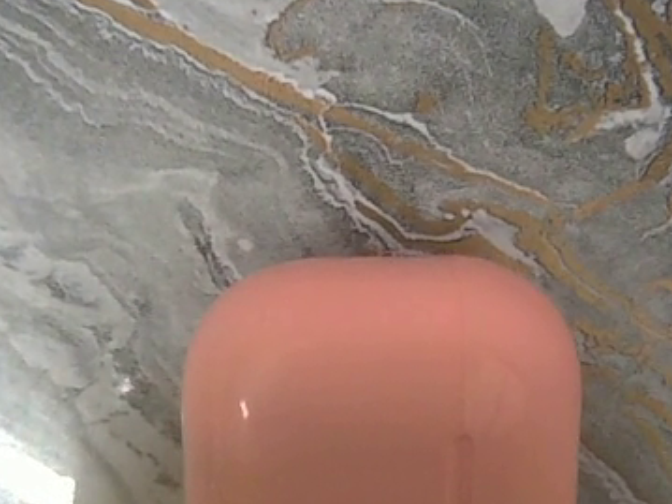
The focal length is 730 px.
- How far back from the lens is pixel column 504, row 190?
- The range from the camera to pixel column 504, row 190 is 0.092 m.
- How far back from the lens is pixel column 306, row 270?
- The range from the camera to pixel column 306, row 270 is 0.080 m.
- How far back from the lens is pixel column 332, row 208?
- The range from the camera to pixel column 332, row 208 is 0.093 m.
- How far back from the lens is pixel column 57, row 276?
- The range from the camera to pixel column 57, row 276 is 0.094 m.
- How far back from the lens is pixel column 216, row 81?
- The range from the camera to pixel column 216, row 81 is 0.092 m.
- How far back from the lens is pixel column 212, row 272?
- The range from the camera to pixel column 212, row 272 is 0.094 m.
